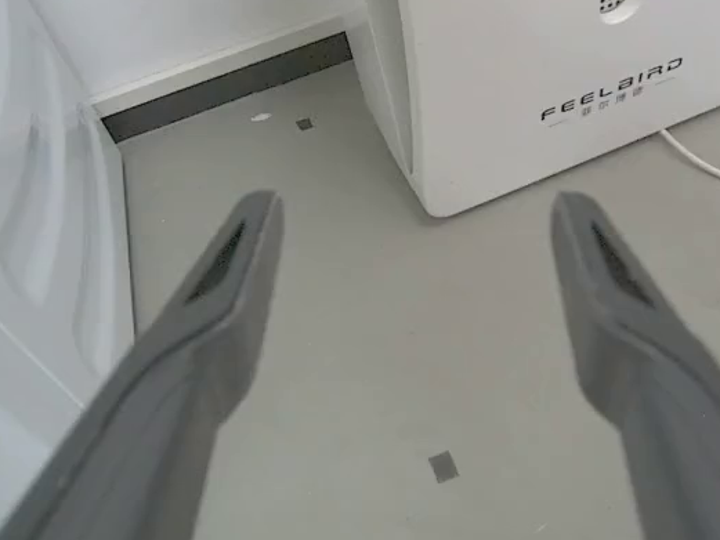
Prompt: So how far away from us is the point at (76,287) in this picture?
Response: 0.557 metres from the camera.

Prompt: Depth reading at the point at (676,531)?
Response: It's about 0.072 metres away.

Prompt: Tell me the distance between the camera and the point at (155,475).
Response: Around 0.071 metres.

